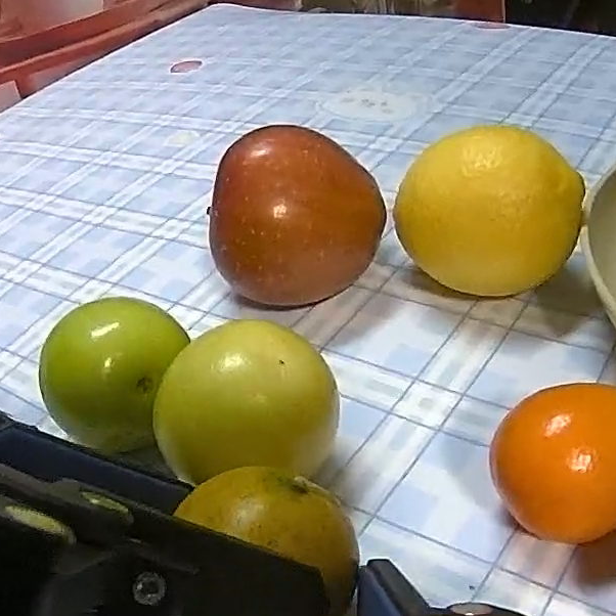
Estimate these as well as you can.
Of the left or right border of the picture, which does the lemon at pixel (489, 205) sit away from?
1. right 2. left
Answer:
2.
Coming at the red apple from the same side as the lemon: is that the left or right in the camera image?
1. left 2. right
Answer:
2.
